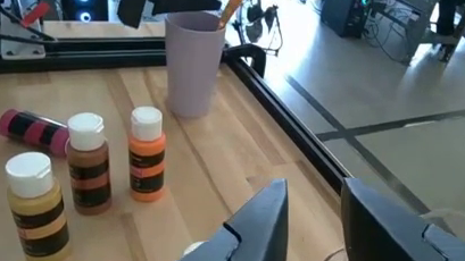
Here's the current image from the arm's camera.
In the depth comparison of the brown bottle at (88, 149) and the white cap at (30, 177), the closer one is the white cap.
